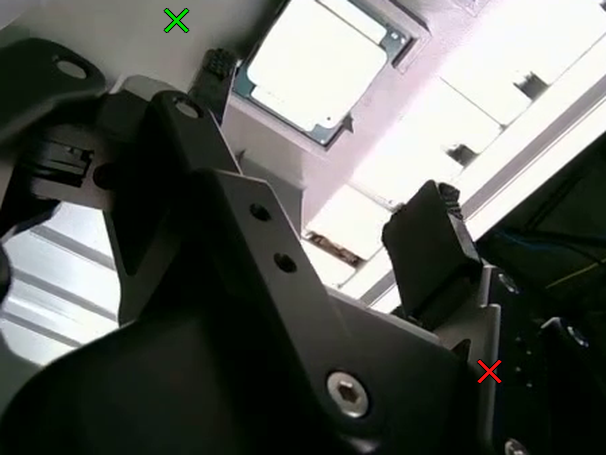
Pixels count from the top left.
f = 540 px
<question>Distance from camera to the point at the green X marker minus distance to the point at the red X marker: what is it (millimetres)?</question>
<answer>117 millimeters</answer>
